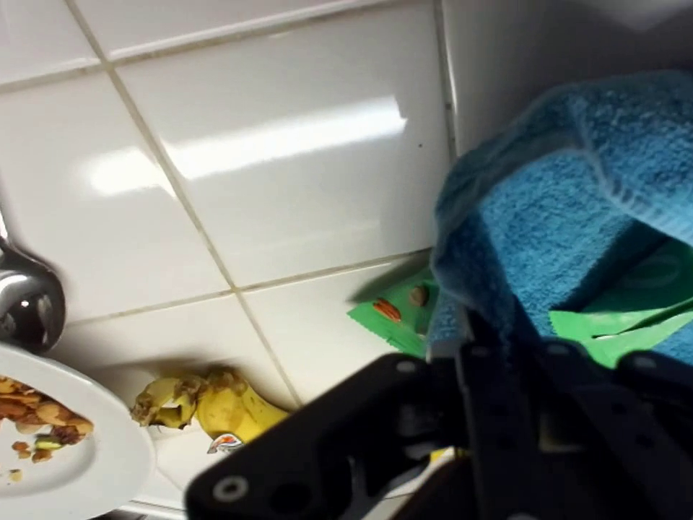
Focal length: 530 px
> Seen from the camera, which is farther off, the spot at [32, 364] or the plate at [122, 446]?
The plate at [122, 446] is further away.
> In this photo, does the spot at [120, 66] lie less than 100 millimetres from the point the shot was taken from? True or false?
false
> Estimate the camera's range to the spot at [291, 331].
Looks like 283 millimetres.
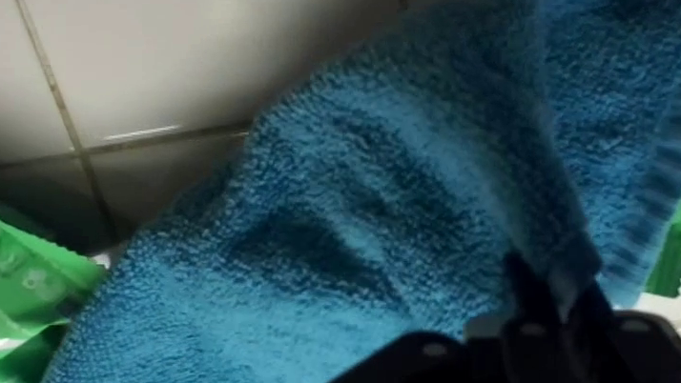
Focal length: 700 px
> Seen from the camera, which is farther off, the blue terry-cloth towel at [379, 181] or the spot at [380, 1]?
The spot at [380, 1] is further away.
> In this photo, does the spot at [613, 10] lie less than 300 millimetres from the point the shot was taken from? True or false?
true
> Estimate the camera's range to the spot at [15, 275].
Looks like 227 millimetres.
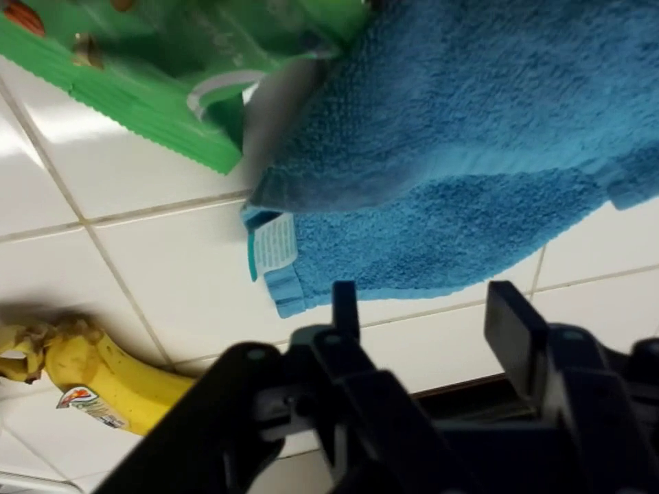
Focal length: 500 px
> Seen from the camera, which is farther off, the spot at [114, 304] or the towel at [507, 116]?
The spot at [114, 304] is further away.
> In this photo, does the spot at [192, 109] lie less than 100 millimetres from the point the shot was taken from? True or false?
false
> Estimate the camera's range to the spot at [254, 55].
Looks like 147 millimetres.
